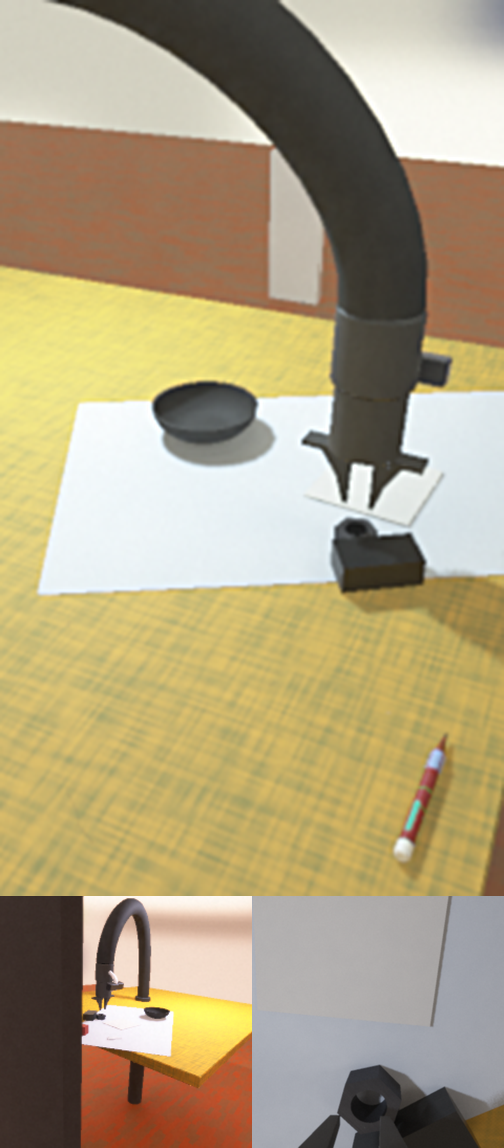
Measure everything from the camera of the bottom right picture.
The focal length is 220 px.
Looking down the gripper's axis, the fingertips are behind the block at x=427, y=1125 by 1 cm.
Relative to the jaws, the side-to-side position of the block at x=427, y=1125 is 3 cm to the right.
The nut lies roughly 3 cm from the fingertips.
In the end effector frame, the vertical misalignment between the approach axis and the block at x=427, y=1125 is 1 cm down.
